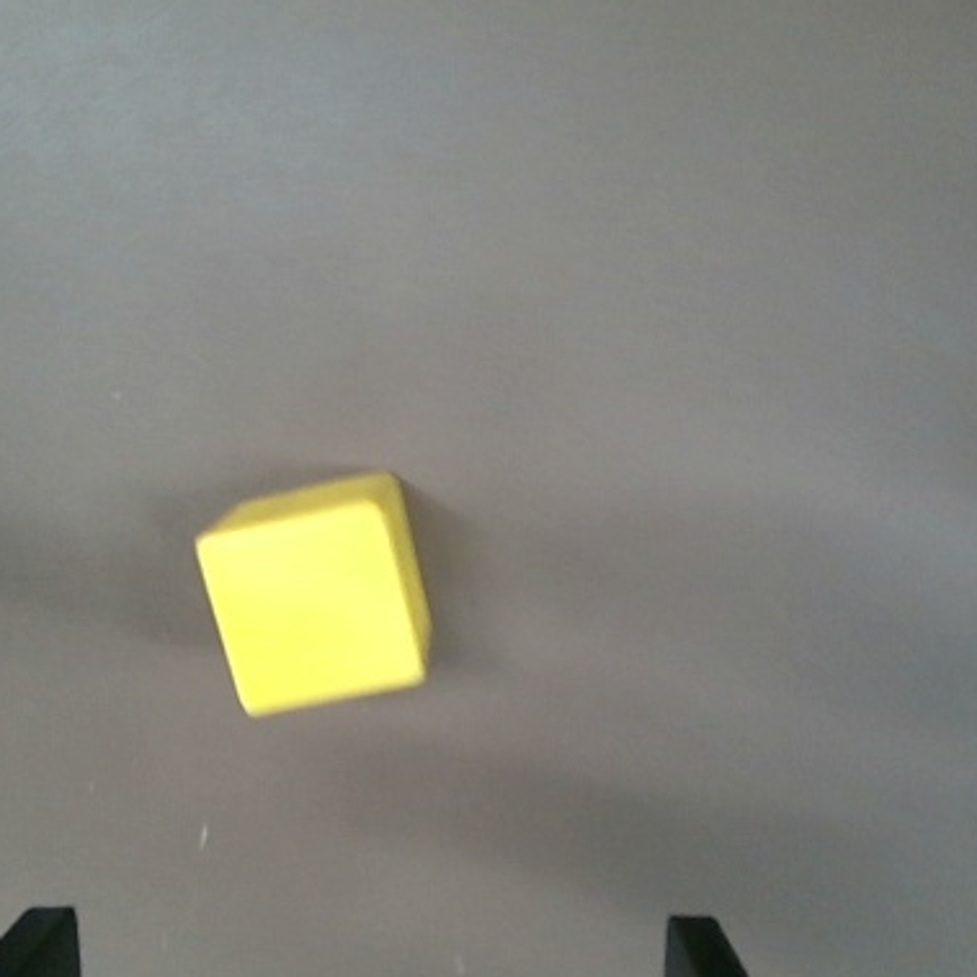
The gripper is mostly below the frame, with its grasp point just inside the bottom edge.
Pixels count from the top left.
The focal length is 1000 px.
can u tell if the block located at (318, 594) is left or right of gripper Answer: Left.
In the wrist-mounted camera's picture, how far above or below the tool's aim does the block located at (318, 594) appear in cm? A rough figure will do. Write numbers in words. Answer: Four centimetres up.
